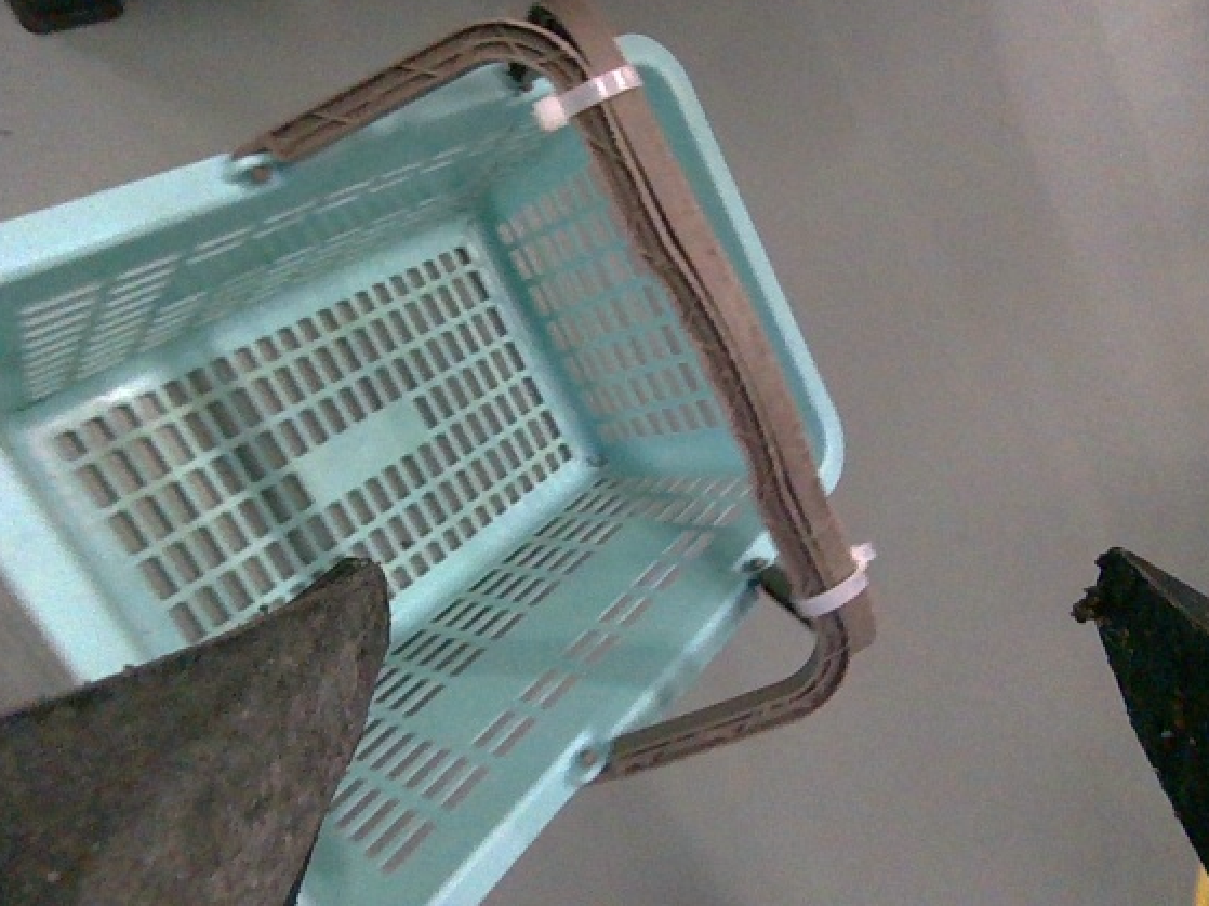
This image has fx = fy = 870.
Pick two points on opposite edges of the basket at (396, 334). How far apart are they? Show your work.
Real size ≈ 27.7 cm
Opposite edges: (258, 139), (541, 827)
Size in pixels = sqrt((541 - 258)^2 + (827 - 139)^2) = 744 px
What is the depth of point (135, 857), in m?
0.062
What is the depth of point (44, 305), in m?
0.286
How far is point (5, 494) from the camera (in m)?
0.243
